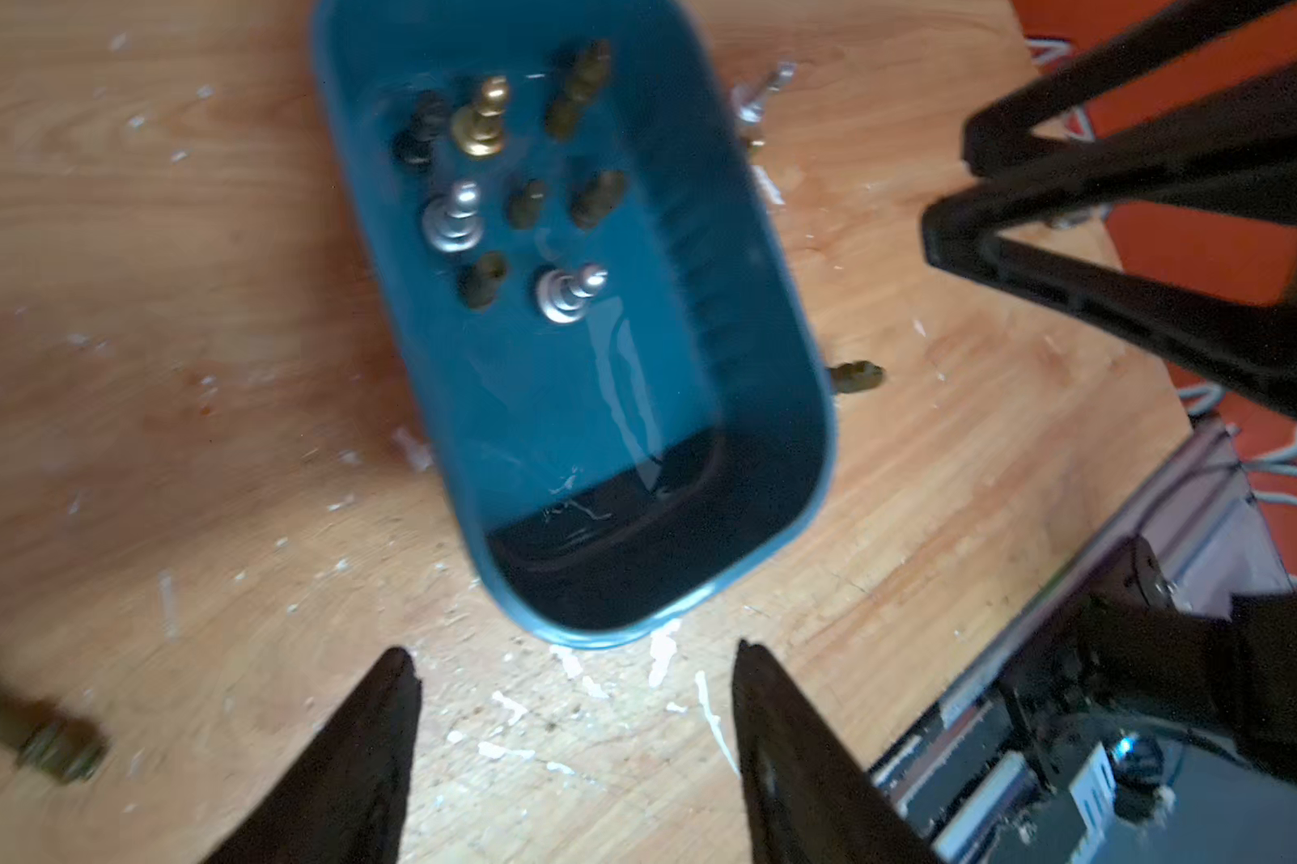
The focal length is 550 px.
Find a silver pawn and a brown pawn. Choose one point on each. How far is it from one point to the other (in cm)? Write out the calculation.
Silver pawn: pixel (567, 292), depth ≈ 24.8 cm
Brown pawn: pixel (594, 63), depth ≈ 23.7 cm
Difference across the image ≈ 9.3 cm
Depth difference = 24.8 − 23.7 = 1.1 cm
Total distance = √(difference across the image² + depth difference²) = √(9.3² + 1.1²) = 9.4 cm
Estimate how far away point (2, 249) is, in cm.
18.7
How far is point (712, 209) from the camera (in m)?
0.258
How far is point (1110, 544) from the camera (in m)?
0.406
